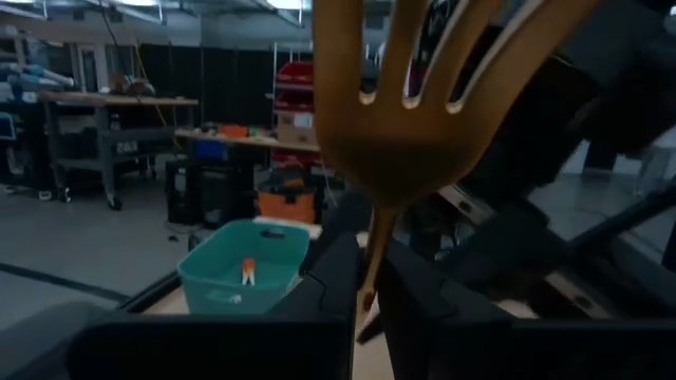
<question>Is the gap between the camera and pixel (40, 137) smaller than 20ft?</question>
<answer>Yep.</answer>
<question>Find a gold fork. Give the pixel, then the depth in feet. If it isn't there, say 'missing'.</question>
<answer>(407, 116), 0.2ft</answer>
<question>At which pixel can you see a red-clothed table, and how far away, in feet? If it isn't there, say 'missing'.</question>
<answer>missing</answer>
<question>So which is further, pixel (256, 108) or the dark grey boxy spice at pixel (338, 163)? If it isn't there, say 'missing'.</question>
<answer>missing</answer>
